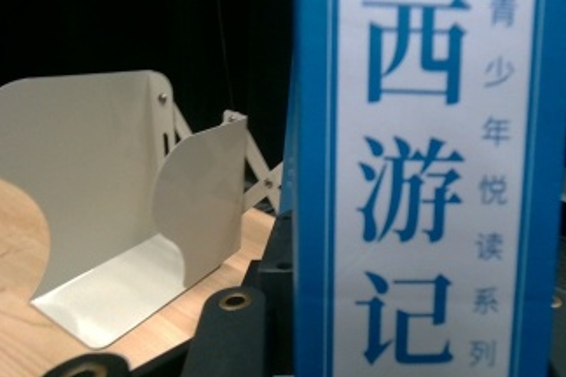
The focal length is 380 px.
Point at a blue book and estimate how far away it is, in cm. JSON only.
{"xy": [430, 91], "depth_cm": 4.9}
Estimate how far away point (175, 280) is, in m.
0.350
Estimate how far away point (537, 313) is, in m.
0.054
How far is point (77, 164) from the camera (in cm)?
30.0
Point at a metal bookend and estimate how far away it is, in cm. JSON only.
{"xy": [137, 191], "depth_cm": 36.2}
